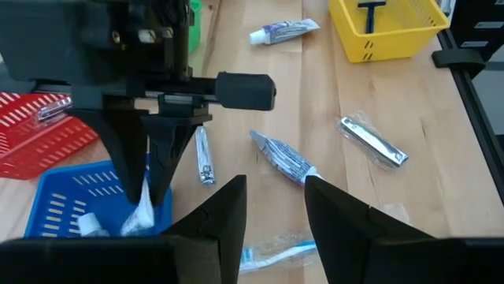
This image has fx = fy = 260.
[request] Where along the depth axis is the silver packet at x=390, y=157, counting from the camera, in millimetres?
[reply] Measured from the camera, the silver packet at x=390, y=157 is 268 millimetres away.
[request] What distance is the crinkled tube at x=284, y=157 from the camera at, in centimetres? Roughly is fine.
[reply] In camera coordinates, the crinkled tube at x=284, y=157 has a depth of 27 centimetres.
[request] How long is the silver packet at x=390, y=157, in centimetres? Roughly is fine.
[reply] The actual length of the silver packet at x=390, y=157 is close to 8 centimetres.
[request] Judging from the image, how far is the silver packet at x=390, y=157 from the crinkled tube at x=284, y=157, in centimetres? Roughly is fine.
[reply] distance from the silver packet at x=390, y=157 to the crinkled tube at x=284, y=157 is roughly 11 centimetres
